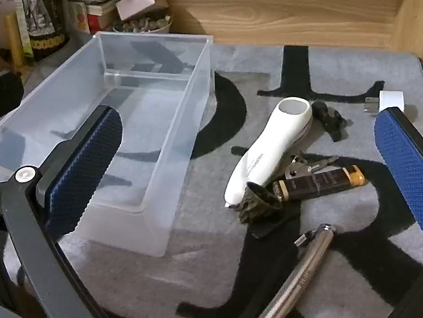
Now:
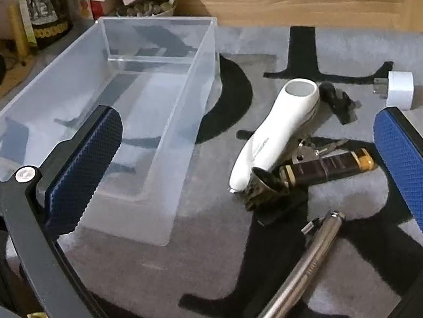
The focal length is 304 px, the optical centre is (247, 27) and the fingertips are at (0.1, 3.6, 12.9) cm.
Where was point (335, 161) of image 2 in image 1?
[327, 177]
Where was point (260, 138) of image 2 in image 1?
[255, 154]
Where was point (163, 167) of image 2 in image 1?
[159, 180]
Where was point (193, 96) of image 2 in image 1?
[189, 112]
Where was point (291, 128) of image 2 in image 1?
[284, 144]
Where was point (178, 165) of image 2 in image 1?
[174, 179]
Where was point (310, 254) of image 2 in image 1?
[303, 265]
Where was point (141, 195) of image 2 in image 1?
[137, 207]
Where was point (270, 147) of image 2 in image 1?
[264, 163]
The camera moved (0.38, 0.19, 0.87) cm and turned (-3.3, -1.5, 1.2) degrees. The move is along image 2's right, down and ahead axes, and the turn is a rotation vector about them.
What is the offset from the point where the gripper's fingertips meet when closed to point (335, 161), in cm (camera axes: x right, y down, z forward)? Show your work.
Match in image 1: (327, 177)
Lens distortion: too large to triangulate
Estimated depth ≈ 23.1 cm
Right of the camera ≈ 7.4 cm
Down from the camera ≈ 11.3 cm
From the fingertips = (right, down, depth) − fingertips = (7.4, 11.3, 23.1) − (0.1, 3.6, 12.9) = (7.3, 7.7, 10.2) cm
Would the fingertips close on that exact spot? no
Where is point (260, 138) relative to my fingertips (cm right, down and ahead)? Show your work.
Match in image 1: (255, 154)
Lens distortion: small
Corrected for the turn = (255, 154) rotated by (3.3, 1.5, -1.2) degrees = (265, 134)
Disparity in x = 265 − 260 = 5 px, too small to triangulate
Estimated depth ≈ 25.0 cm
Right of the camera ≈ 1.2 cm
Down from the camera ≈ 9.6 cm
From the fingertips = (right, down, depth) − fingertips = (1.2, 9.6, 25.0) − (0.1, 3.6, 12.9) = (1.1, 6.0, 12.1) cm
Would the fingertips close on that exact spot? no
